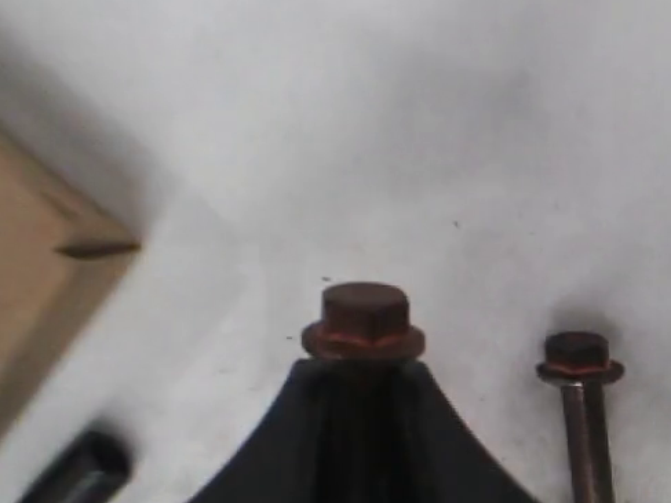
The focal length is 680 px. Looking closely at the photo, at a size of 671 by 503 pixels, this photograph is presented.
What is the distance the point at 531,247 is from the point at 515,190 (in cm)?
1.5

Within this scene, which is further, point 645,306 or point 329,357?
point 645,306

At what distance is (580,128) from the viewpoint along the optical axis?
0.557ft

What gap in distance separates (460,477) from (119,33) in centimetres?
15.2

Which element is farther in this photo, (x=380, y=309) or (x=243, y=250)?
(x=243, y=250)

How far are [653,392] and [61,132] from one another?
17.3 cm

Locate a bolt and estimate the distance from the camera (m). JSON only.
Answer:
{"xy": [364, 323], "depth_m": 0.103}

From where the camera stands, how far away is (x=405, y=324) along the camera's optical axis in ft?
0.349

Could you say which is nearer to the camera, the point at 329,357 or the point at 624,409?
the point at 329,357

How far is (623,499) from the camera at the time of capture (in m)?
0.182

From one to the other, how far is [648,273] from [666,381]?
28 mm

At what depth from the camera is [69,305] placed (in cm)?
16.8

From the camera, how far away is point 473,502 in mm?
74

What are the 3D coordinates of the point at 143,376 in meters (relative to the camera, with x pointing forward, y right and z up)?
(0.196, -0.054, -0.035)

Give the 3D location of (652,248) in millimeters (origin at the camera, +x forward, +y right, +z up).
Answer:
(172, 80, 1)

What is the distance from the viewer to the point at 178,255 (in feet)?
0.623

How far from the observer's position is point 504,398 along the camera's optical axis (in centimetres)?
18.3

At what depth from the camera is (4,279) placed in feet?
0.644
